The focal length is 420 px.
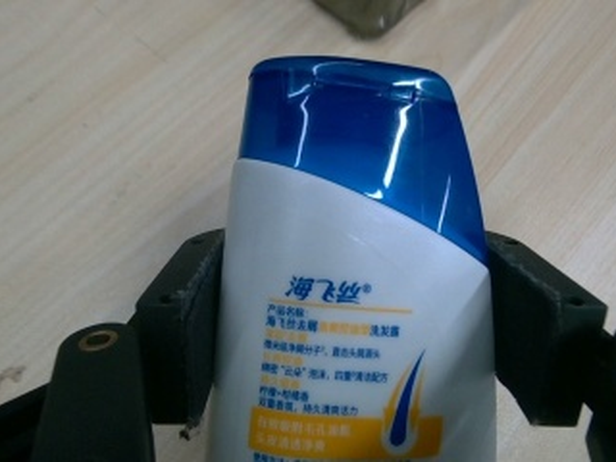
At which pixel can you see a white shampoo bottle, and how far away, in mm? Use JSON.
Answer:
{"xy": [357, 289], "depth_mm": 63}

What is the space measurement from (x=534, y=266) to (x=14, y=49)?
208 mm

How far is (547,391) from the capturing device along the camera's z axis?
0.070 metres

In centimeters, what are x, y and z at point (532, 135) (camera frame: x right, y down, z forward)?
(8.7, -3.7, 16.0)

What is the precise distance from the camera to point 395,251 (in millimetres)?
64

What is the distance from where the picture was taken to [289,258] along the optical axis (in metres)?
0.065

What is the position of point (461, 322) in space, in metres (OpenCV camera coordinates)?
(0.025, 0.015, 0.068)

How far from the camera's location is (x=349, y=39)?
0.174 m

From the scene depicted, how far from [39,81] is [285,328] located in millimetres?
167

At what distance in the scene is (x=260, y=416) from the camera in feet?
0.209

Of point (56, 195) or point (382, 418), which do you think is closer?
point (382, 418)

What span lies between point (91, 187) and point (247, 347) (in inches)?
4.64

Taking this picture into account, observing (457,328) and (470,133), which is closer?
(457,328)

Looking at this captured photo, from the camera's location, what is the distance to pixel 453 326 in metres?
0.067

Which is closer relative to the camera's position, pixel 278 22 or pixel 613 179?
pixel 613 179

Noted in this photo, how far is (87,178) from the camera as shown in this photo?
15.6 centimetres

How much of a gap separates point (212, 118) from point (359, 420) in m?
0.133

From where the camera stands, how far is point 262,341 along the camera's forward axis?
0.065 m
